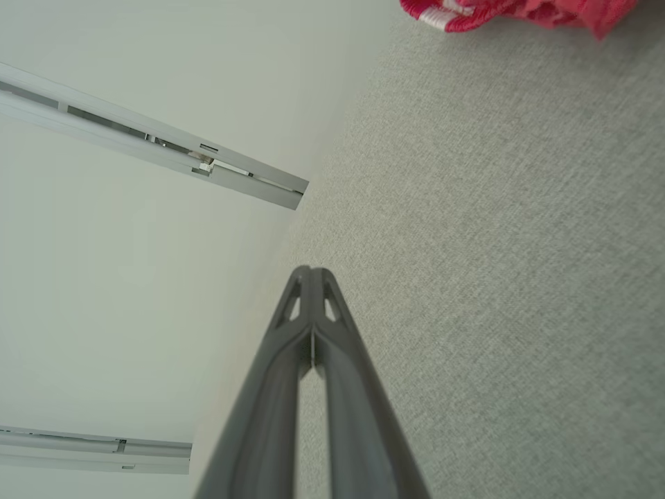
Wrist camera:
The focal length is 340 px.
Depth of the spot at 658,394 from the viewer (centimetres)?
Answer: 10.7 cm
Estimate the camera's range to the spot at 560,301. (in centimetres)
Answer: 13.5 cm
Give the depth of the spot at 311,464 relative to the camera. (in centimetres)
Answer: 24.0 cm
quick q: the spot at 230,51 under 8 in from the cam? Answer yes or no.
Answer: no
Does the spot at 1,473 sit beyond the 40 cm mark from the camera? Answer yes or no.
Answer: yes
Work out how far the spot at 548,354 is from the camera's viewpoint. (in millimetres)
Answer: 135 mm
